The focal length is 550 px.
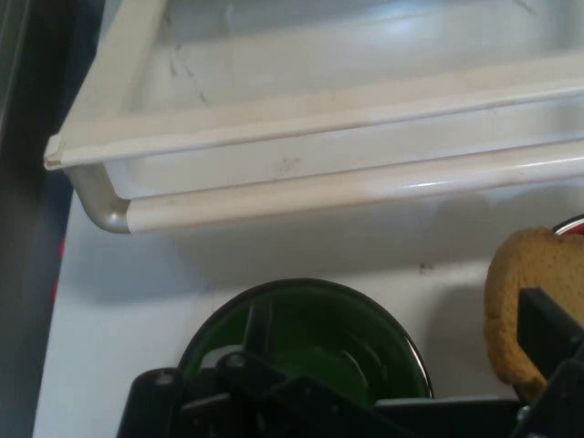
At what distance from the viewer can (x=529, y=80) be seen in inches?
10.52

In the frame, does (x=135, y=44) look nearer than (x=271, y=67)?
Yes

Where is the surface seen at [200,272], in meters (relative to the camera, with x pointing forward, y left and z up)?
(0.410, 0.069, -0.040)

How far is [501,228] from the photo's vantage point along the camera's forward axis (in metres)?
0.394

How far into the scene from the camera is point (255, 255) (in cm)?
40.9

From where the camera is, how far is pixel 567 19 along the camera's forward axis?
0.437 meters

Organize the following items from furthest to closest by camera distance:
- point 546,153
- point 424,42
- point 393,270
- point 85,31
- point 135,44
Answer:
point 85,31, point 424,42, point 393,270, point 135,44, point 546,153

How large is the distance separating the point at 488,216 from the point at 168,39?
0.981 ft

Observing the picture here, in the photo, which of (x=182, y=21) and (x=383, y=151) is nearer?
(x=383, y=151)

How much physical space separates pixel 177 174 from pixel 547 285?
0.905 ft

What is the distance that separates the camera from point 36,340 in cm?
42.1

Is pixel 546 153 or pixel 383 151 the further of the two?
pixel 383 151

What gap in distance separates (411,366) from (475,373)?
2.85 inches

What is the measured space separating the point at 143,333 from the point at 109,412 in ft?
0.186

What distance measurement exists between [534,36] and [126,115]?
0.323 meters

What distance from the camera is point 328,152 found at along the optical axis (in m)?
0.429

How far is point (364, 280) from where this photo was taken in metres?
0.394

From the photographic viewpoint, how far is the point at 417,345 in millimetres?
374

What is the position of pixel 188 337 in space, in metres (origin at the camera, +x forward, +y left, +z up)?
(0.395, 0.074, -0.085)

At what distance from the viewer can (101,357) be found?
398 mm

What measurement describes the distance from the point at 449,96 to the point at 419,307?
16.7 cm

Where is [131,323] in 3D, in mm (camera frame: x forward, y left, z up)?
(404, 117, -77)

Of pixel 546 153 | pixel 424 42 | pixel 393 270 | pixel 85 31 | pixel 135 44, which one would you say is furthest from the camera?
pixel 85 31
